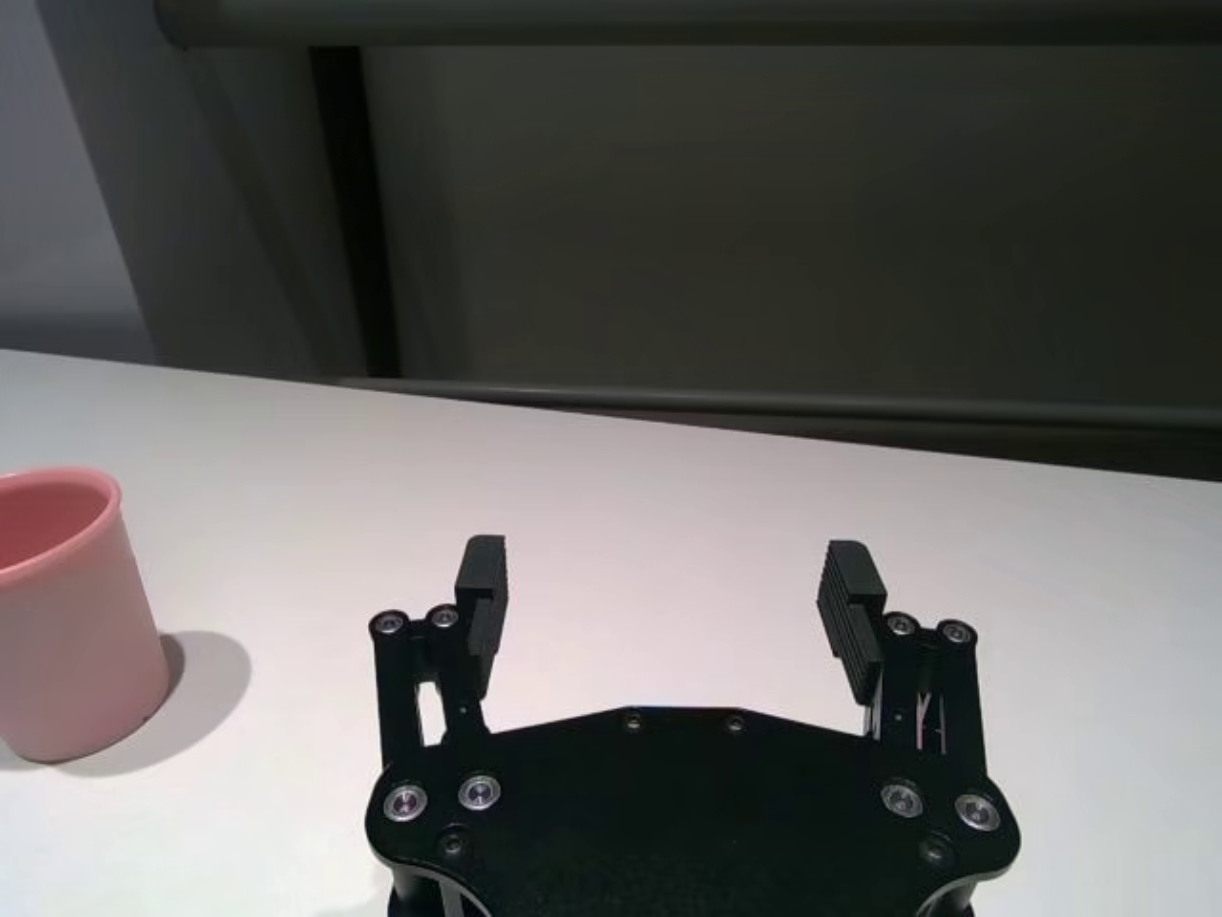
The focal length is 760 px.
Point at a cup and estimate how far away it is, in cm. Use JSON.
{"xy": [63, 614], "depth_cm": 23.5}
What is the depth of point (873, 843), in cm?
9.9
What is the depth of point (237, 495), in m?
0.41
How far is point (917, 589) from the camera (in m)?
0.34
